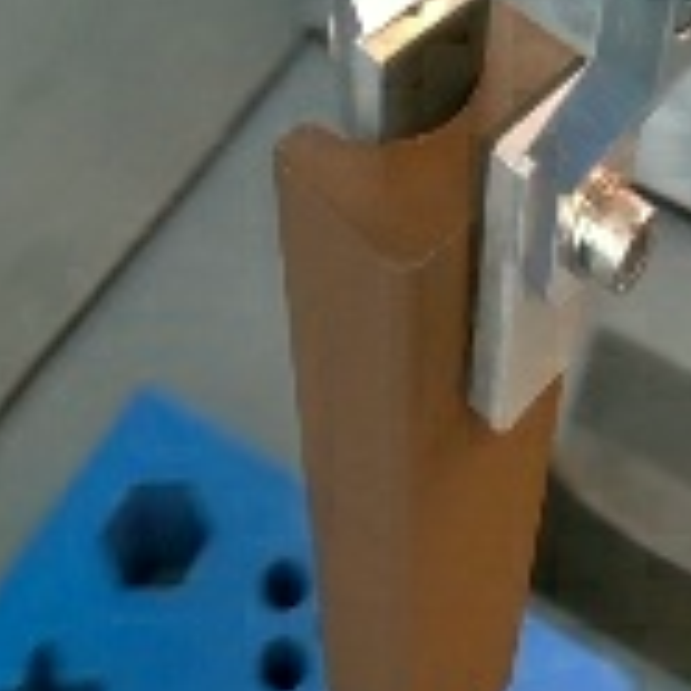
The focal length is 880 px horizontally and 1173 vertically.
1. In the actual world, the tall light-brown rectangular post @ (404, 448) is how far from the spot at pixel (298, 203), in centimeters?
~3.5 centimetres
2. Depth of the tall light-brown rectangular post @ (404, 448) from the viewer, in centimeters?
~14.6 centimetres
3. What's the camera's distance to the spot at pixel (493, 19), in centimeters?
~15.4 centimetres
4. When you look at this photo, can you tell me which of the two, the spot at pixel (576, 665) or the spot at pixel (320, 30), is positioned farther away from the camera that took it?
The spot at pixel (320, 30)
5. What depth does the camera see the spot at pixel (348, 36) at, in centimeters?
~13.4 centimetres
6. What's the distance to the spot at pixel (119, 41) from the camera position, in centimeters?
~47.0 centimetres
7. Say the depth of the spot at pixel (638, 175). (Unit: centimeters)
~54.0 centimetres
